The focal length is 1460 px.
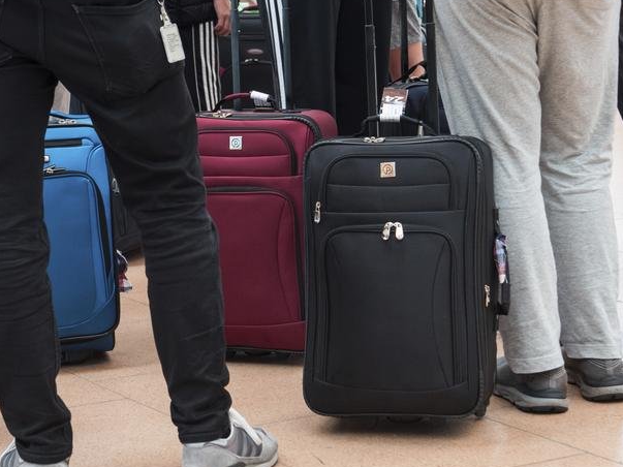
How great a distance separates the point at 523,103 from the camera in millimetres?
2763

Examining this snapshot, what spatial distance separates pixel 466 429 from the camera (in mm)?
2738

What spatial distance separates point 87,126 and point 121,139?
1.03 m

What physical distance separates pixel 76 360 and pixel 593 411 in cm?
116

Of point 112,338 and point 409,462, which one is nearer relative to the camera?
point 409,462

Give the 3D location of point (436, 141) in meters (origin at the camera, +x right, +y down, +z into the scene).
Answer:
(0.23, -0.17, 2.65)

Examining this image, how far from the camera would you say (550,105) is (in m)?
2.85

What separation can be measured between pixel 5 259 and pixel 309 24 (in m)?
1.35

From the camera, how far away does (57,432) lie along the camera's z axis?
238 cm

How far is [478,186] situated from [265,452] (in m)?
0.61

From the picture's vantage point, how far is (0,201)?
88.9 inches

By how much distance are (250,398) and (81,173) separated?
646mm

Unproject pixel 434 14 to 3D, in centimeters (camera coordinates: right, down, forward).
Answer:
(24, -42, 282)

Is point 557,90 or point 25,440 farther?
point 557,90

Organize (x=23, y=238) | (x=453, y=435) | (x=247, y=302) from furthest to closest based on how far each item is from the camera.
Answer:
(x=247, y=302), (x=453, y=435), (x=23, y=238)

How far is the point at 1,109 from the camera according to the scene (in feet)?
7.35

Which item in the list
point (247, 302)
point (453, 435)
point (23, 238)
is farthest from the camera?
point (247, 302)

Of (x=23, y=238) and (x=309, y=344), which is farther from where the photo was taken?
(x=309, y=344)

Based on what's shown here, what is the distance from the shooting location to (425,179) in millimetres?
2632

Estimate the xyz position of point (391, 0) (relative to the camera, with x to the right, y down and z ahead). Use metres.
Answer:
(0.20, -0.58, 3.63)

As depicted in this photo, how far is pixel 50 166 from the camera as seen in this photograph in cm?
321

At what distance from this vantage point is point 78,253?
3205 millimetres

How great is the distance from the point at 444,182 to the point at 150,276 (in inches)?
22.7
